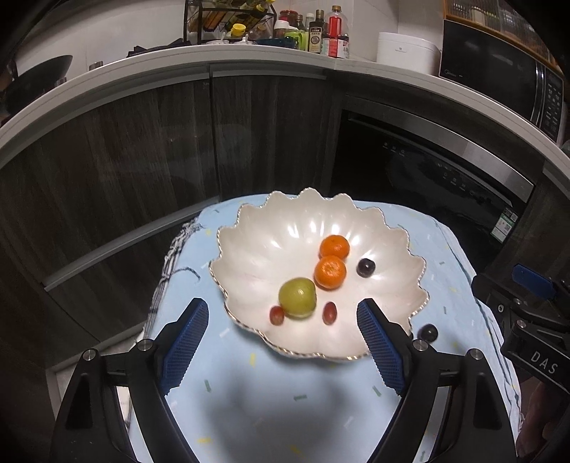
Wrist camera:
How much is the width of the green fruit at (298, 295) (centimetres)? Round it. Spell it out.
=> four centimetres
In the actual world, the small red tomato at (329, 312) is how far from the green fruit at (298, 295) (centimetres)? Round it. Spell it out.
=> five centimetres
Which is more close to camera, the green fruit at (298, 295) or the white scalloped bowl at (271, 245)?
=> the green fruit
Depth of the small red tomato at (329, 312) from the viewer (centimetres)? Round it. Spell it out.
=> twenty-five centimetres
